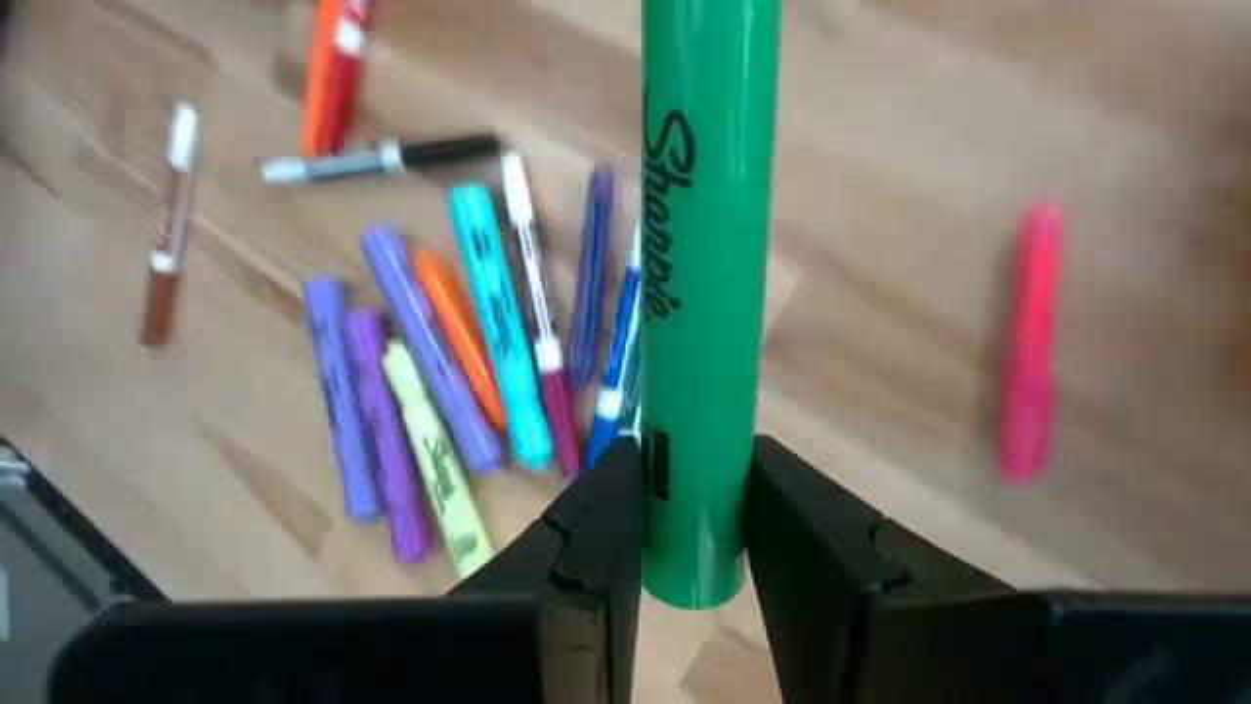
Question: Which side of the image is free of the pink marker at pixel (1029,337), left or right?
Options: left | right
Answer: left

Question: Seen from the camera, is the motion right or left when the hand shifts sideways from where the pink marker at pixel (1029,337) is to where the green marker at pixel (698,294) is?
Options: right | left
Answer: left

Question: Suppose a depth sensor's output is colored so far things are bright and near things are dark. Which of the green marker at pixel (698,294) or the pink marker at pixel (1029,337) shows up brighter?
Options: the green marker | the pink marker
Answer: the pink marker

